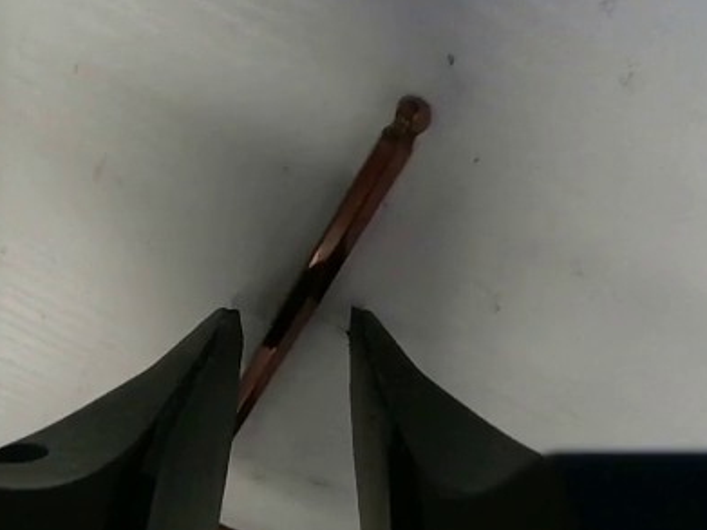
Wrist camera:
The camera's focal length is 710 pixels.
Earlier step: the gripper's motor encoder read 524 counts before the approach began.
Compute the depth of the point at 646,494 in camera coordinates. 34 mm
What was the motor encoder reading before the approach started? 524 counts
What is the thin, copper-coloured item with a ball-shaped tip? It looks like a ball-end hex key.
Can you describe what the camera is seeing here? A thin, copper-brown metal rod with a rounded end lies diagonally on a pale, slightly marked surface. Two dark gripper fingers reach in from the bottom of the view, with the lower part of the rod between them.
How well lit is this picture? It is rather dim, with soft, uneven light and shadows across the surface.
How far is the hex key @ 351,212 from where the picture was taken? 131 mm
